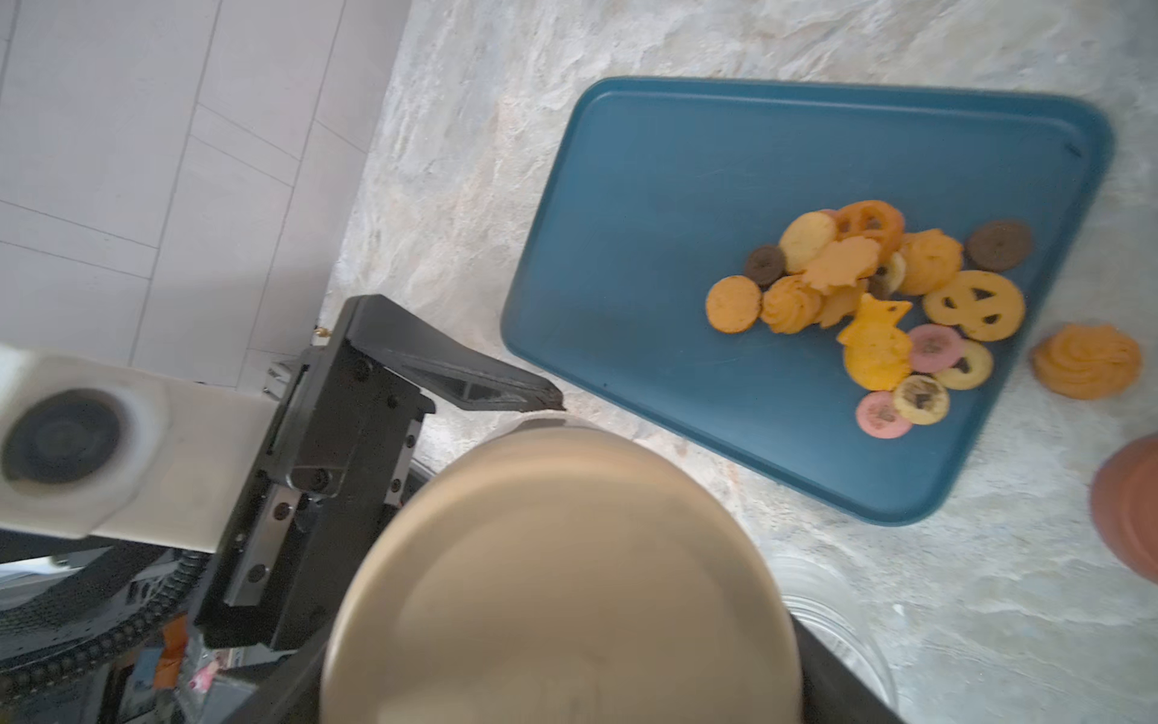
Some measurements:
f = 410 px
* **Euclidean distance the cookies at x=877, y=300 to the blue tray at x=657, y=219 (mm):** 185
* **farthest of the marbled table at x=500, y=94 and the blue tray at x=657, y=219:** marbled table
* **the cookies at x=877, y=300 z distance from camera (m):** 0.258
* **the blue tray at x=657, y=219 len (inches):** 15.6
